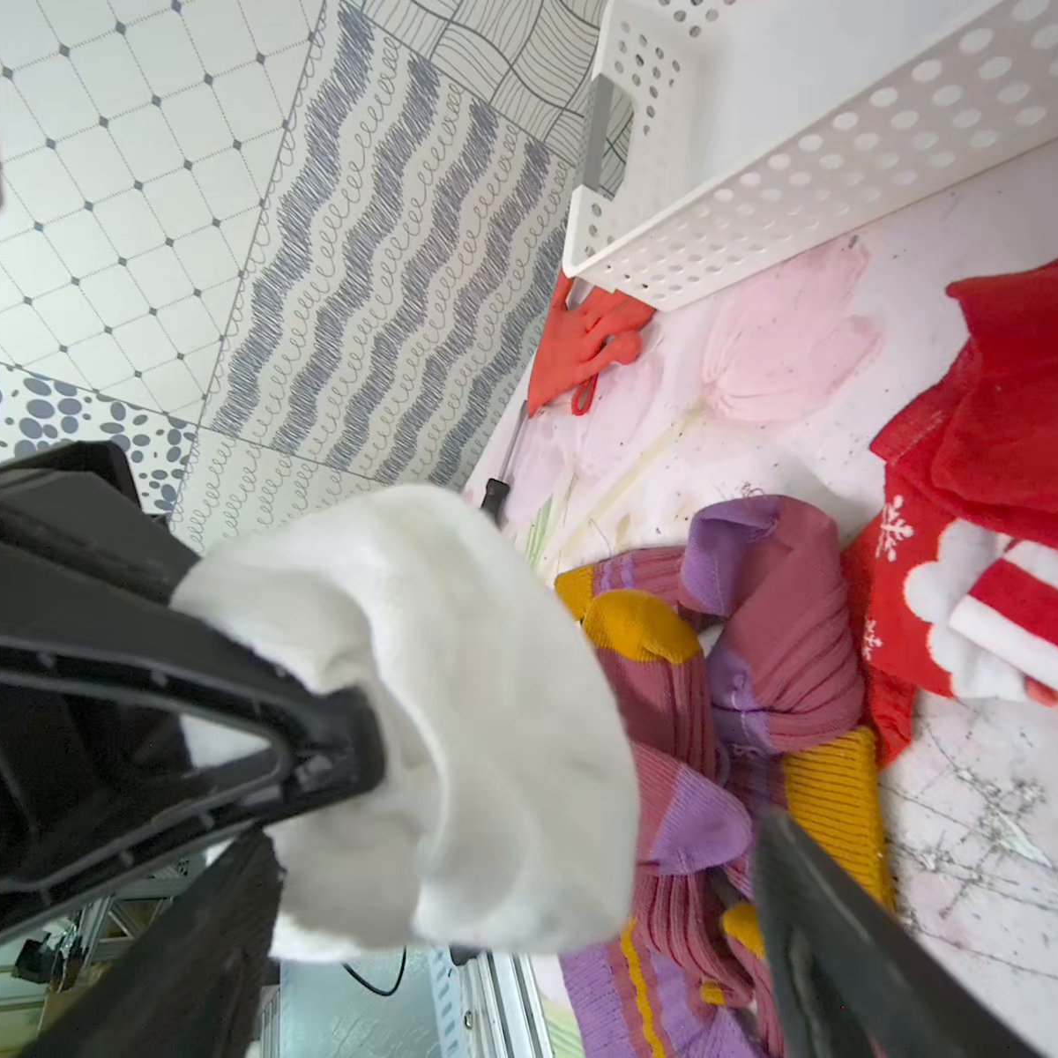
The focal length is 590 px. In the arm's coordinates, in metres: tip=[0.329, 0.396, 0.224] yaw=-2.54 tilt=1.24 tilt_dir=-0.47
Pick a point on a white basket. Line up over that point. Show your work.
White basket: at (748, 182)
Spot straight below the gripper: (1006, 870)
Gap right in the picture ≈ 0.014 m, after correcting for the viewing angle (in raw pixels, the point is left of the landing spot)
Gap up in the picture ≈ 0.261 m
Picture right, in the arm's axes = (cos(yaw), sin(yaw)) = (cos(-2.54), sin(-2.54)) = (-0.824, -0.566)
Picture up, in the arm's axes = (-sin(yaw), cos(yaw)) = (0.566, -0.824)
Move = gap right × picture right + gap up × picture up = 0.014 × (-0.824, -0.566) + 0.261 × (0.566, -0.824) = (0.136, -0.223) m
Goal = tip + move = (0.329, 0.396) + (0.136, -0.223) = (0.465, 0.173) m
Length of the move = √(0.136² + (-0.223)²) = 0.261 m
Lined up before the move (within 0.02 m)? 0.261 ≥ 0.02, so no
